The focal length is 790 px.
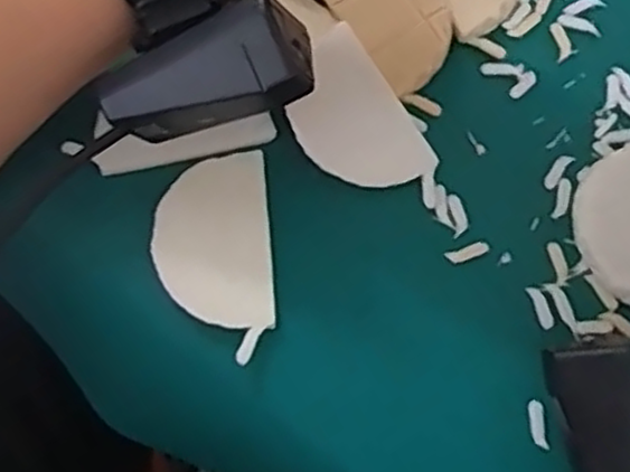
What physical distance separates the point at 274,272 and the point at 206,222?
3.2 centimetres

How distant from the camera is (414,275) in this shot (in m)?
0.30

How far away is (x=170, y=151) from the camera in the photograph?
0.31 m

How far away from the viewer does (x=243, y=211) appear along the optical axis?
0.987ft

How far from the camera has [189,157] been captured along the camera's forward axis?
0.31 m

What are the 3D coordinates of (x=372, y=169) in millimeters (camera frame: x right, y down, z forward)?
(22, -26, 309)

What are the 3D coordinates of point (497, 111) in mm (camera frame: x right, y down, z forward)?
(74, -51, 327)

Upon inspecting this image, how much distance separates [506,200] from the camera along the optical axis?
1.027ft

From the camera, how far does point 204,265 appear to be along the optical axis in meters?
0.29

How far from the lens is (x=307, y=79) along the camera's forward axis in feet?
0.85

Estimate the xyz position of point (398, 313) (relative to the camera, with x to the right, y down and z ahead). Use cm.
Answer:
(3.1, 2.9, 29.6)

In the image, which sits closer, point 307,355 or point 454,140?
point 307,355

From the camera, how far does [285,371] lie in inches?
11.36

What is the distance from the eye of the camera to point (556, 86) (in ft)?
1.09

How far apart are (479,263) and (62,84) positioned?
16.6 cm

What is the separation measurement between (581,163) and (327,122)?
102 millimetres

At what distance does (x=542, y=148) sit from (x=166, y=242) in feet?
0.50

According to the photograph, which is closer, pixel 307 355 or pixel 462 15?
pixel 307 355

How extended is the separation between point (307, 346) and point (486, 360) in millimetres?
65

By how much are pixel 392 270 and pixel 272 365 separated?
58mm

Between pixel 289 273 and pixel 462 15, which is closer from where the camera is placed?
pixel 289 273
